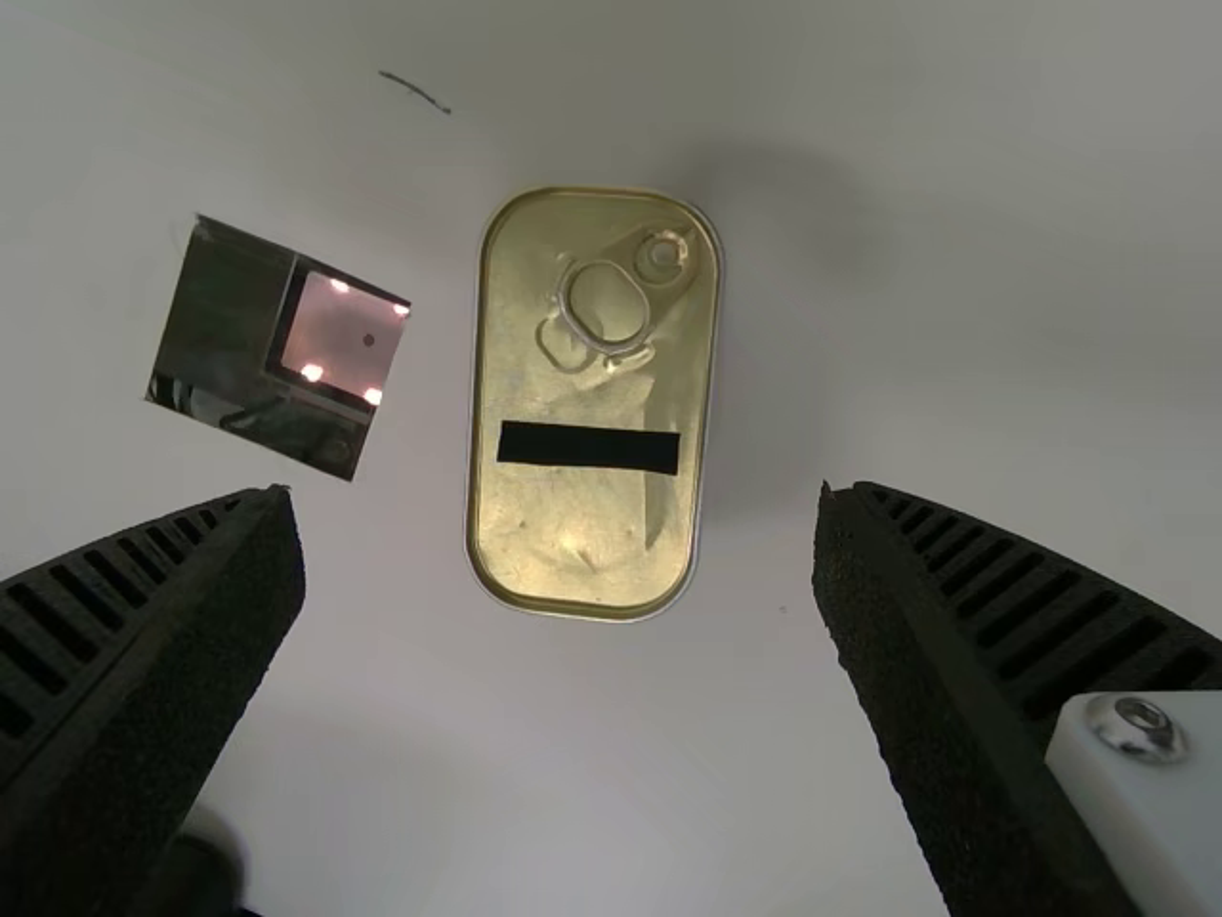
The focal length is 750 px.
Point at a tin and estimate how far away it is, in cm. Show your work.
Pixel: (590, 514)
Edge pixels: (578, 616), (604, 190)
Size in the image = sqrt((604 - 578)**2 + (616 - 190)**2) = 427 px
Real size ~ 9.9 cm
Depth = focal length * real size / size in the image = 750 * 9.9 / 427 = 17.4 cm
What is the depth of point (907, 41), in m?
0.201
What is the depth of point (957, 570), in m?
0.089
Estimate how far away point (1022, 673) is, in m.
0.074
